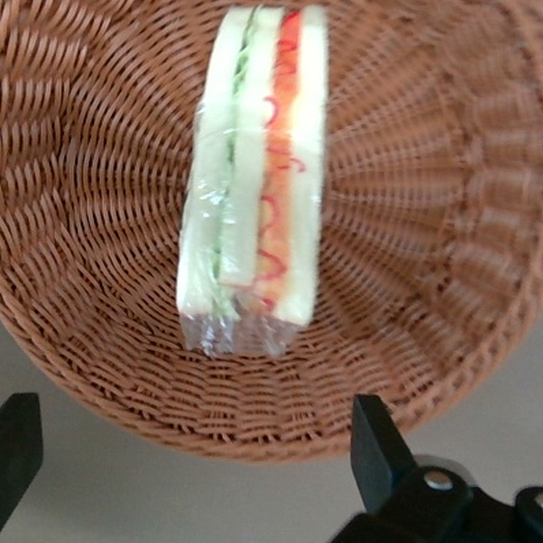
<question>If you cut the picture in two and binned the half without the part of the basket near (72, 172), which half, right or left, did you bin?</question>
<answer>right</answer>
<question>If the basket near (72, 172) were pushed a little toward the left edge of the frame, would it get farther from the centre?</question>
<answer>yes</answer>
